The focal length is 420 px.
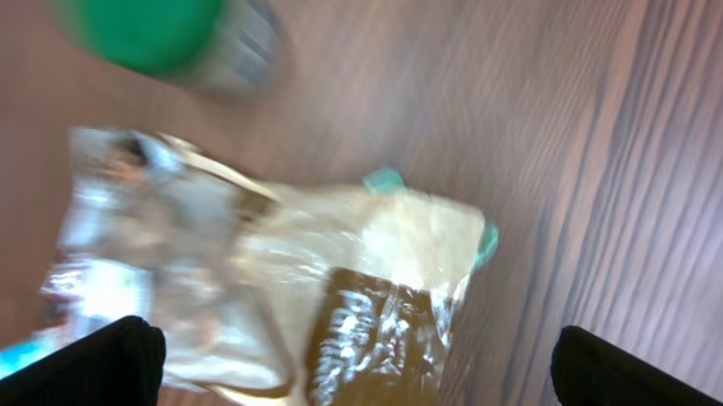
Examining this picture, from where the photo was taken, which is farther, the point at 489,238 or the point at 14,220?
the point at 14,220

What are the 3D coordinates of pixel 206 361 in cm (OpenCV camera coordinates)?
(-8.5, 8.7, 22.6)

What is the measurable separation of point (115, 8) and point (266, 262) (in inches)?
5.00

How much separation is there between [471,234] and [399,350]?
3.01 inches

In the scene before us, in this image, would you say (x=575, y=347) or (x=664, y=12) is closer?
(x=575, y=347)

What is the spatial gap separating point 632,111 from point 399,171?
0.412 ft

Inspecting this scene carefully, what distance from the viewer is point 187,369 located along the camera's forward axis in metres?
0.228

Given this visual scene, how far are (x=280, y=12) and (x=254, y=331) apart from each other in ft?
0.586

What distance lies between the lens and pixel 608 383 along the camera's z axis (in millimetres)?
76

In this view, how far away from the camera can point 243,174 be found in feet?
0.806

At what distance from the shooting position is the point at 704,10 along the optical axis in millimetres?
208

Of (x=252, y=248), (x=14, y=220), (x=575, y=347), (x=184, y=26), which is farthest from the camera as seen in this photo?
(x=14, y=220)

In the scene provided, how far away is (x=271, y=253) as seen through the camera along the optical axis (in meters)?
0.204

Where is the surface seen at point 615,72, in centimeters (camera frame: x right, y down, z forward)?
(13.2, -6.8, 21.5)

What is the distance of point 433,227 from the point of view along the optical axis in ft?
0.653

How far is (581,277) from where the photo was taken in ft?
0.741

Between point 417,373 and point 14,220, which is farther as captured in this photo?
point 14,220

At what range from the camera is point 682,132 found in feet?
0.704

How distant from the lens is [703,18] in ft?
0.684

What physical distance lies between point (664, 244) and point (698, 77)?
0.287 feet

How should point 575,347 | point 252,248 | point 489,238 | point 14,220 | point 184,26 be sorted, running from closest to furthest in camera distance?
point 575,347
point 184,26
point 252,248
point 489,238
point 14,220

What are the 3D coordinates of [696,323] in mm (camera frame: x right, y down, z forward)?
(178, 64, 222)

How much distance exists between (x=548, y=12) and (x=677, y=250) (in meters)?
0.143
